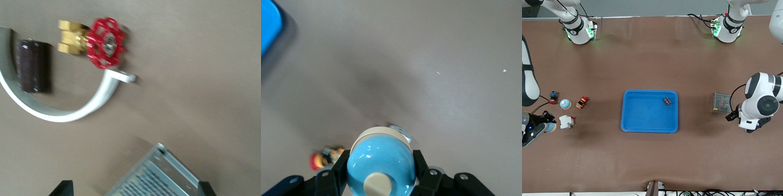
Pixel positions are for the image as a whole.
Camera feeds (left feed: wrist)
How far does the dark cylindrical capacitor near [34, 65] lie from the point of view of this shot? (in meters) Along the camera's viewing axis, the dark cylindrical capacitor near [34, 65] is 0.255 m out.
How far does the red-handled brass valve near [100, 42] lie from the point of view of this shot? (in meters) Along the camera's viewing axis, the red-handled brass valve near [100, 42] is 0.206 m out.
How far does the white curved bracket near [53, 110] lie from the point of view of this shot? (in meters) Along the camera's viewing axis, the white curved bracket near [53, 110] is 0.285 m out.
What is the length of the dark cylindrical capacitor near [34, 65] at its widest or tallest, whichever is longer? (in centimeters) The longest measurement of the dark cylindrical capacitor near [34, 65] is around 6.2 cm.
